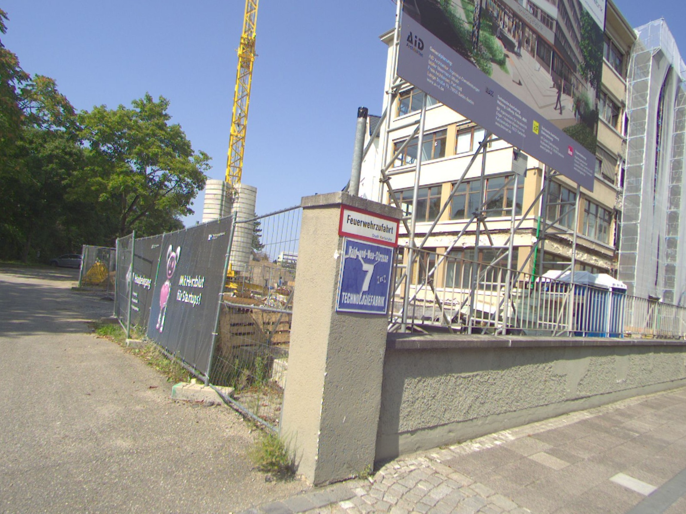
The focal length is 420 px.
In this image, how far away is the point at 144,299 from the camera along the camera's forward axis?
26.4 ft

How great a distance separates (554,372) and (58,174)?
123 feet

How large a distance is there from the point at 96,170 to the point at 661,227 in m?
41.4

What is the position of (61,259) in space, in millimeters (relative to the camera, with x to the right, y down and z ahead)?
(-30990, 294, 47360)

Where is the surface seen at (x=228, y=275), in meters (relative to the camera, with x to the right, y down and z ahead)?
(-1.28, 0.21, 4.78)

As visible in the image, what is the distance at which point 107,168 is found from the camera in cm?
2954

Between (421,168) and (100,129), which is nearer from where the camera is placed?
(421,168)

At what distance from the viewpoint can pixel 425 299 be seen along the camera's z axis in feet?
12.5

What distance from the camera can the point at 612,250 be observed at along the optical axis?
99.0ft

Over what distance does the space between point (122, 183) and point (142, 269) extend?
18.6 metres

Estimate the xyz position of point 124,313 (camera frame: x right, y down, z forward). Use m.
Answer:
(-4.39, 1.10, 8.59)

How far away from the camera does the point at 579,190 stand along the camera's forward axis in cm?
697

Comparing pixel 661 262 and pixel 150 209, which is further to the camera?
pixel 661 262

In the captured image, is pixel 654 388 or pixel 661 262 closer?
pixel 654 388

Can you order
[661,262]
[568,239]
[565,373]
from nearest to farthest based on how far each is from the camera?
[565,373] < [568,239] < [661,262]

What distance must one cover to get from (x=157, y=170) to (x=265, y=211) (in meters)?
27.2

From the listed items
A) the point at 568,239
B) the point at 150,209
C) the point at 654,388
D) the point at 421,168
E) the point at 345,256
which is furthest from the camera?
the point at 150,209

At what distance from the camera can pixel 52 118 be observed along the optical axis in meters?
25.1

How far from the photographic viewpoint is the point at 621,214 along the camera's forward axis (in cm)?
3070

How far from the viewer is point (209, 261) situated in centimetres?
529

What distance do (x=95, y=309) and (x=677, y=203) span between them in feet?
129

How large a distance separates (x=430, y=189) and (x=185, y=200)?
53.7 ft

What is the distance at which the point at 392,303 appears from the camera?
3.22 meters
